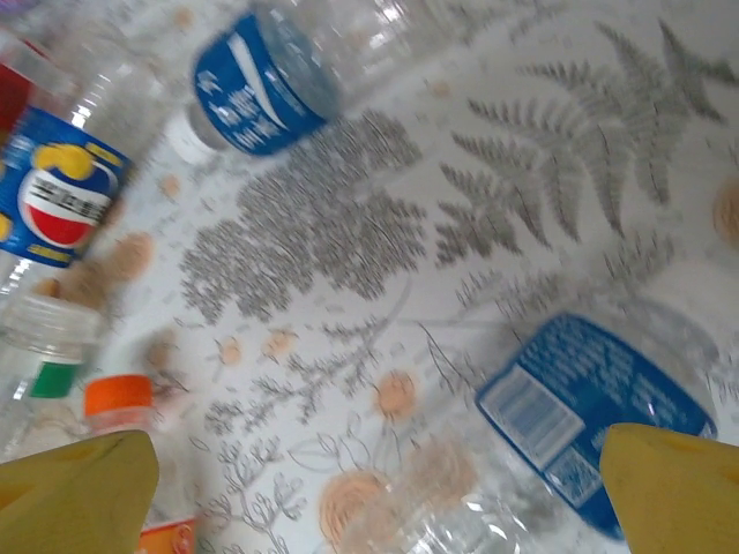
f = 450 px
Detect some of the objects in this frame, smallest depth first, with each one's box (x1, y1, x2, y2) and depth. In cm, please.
1. clear plastic bottle: [339, 254, 739, 554]; 18.8 cm
2. clear plastic jar: [337, 413, 567, 554]; 19.2 cm
3. clear plastic bottle: [167, 0, 456, 163]; 20.8 cm
4. clear plastic bottle: [84, 375, 196, 554]; 21.4 cm
5. clear plastic bottle: [0, 295, 100, 461]; 23.1 cm
6. clear plastic bottle: [0, 24, 166, 309]; 24.6 cm
7. clear plastic jar: [50, 22, 169, 164]; 31.8 cm

